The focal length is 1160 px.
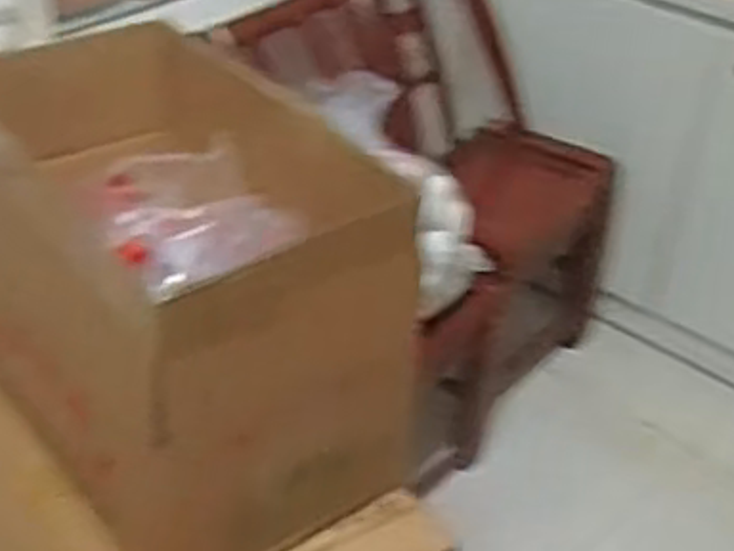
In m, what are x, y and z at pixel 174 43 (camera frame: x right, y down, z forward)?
(-0.197, -0.238, 1.169)

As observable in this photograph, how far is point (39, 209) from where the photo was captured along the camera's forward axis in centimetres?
114.0

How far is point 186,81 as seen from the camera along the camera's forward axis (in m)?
1.169

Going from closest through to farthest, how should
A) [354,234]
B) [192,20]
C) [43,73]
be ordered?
[354,234] < [43,73] < [192,20]

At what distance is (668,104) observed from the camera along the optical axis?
1970mm

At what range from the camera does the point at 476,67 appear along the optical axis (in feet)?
6.557

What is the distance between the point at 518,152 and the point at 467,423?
0.511 metres

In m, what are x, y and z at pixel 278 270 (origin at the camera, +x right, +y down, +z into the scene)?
(-0.068, -0.004, 0.885)

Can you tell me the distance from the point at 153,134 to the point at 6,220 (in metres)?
0.173

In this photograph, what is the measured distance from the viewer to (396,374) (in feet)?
3.591

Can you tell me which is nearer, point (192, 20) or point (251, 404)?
point (251, 404)

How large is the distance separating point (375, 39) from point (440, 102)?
18.9cm

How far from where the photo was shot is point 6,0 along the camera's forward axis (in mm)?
1460

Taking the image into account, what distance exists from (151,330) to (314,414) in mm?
224

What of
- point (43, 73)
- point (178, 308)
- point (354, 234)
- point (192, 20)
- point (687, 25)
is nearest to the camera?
point (178, 308)

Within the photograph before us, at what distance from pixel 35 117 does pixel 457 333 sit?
0.778 m

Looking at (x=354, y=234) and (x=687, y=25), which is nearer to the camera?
(x=354, y=234)

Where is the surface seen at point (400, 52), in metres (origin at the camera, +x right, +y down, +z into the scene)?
(0.051, -0.356, 1.861)

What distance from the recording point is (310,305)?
3.081ft

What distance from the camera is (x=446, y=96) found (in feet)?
6.516

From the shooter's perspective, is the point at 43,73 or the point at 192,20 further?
the point at 192,20

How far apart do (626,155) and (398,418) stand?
106.8 centimetres

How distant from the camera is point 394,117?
6.008 feet
